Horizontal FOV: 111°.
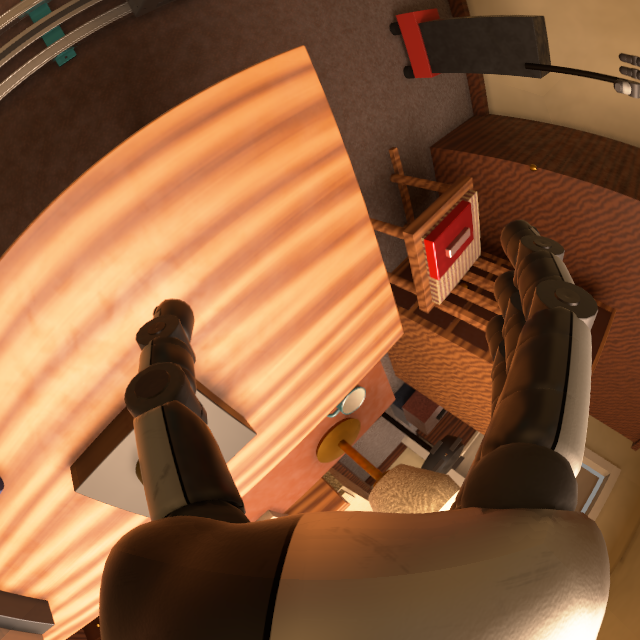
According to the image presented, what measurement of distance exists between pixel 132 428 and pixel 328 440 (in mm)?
846

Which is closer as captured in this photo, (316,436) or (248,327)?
(248,327)

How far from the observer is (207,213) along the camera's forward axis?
267 millimetres

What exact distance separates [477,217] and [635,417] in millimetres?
1946

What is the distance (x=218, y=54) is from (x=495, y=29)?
104.3 cm

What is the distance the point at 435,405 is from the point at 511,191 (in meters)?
1.528

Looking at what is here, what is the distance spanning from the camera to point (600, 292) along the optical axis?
4.336ft

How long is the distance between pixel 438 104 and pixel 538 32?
824 millimetres

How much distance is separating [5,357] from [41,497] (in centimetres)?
18.8

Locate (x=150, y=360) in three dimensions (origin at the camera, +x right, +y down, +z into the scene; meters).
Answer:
(-0.057, 0.014, 0.101)

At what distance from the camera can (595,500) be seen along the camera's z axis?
6.631 ft

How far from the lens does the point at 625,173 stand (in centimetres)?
96.5

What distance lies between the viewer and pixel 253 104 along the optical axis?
0.244 meters

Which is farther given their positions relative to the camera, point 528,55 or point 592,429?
point 592,429

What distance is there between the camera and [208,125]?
0.230m

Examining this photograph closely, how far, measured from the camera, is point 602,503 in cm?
194.2

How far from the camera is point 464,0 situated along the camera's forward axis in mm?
1135

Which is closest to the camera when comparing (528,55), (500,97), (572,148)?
(528,55)

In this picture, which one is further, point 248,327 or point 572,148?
point 572,148

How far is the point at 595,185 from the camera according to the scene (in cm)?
99.7

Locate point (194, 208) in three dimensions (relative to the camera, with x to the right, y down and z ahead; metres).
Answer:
(-0.107, -0.095, 0.257)

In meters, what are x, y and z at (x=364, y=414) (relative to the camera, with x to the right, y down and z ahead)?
(0.160, 0.340, 1.151)

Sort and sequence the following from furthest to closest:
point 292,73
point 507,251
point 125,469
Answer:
point 125,469
point 292,73
point 507,251
